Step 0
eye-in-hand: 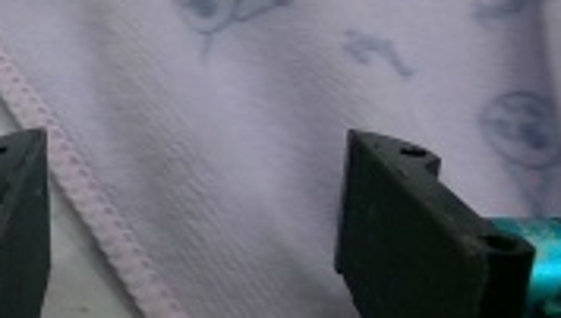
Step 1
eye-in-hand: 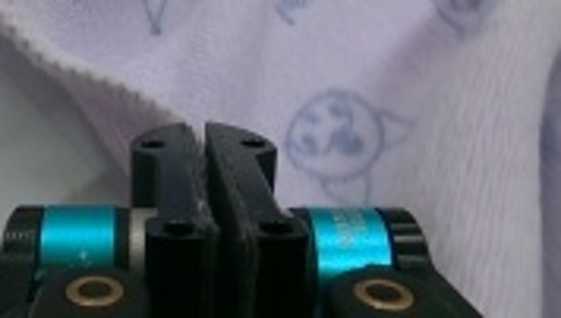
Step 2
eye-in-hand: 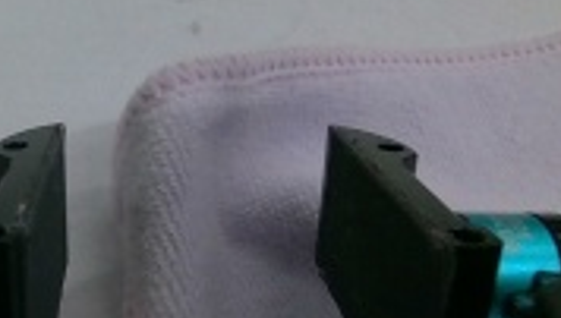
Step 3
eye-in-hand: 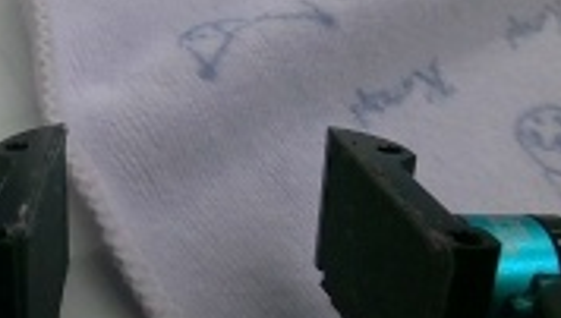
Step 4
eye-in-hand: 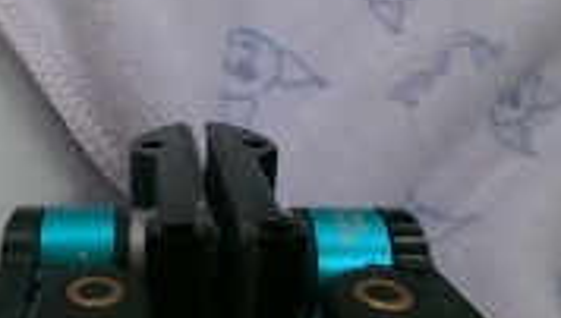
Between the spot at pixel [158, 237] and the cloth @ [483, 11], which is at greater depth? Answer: the cloth @ [483, 11]
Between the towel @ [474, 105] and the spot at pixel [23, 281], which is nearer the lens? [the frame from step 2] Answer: the spot at pixel [23, 281]
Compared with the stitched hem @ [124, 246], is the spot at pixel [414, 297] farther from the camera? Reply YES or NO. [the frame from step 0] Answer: NO
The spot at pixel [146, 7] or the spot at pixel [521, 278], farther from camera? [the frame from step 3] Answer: the spot at pixel [146, 7]
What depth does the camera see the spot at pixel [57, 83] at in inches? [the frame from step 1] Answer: roughly 4.3 inches
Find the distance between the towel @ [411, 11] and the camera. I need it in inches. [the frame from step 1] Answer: roughly 5.6 inches
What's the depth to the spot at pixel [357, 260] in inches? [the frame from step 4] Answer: roughly 3.3 inches
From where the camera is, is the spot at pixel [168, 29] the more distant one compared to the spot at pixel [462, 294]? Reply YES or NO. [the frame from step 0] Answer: YES
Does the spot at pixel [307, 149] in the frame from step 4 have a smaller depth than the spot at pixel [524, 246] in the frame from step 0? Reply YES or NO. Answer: NO
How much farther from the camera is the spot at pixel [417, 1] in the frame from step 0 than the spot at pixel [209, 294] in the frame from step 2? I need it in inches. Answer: 2.4 inches
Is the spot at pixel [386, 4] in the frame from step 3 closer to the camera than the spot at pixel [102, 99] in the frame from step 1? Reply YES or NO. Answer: NO
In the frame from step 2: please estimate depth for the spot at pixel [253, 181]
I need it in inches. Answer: roughly 4.2 inches
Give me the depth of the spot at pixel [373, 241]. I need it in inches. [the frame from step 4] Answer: roughly 3.3 inches
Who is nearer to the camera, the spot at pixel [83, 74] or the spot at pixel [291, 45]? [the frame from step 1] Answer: the spot at pixel [83, 74]
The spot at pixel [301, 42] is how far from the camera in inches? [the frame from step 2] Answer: roughly 5.8 inches
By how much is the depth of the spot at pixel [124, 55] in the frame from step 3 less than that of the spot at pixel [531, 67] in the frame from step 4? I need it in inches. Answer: 2.3 inches
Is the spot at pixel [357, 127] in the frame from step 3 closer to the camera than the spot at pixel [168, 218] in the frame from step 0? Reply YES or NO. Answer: NO
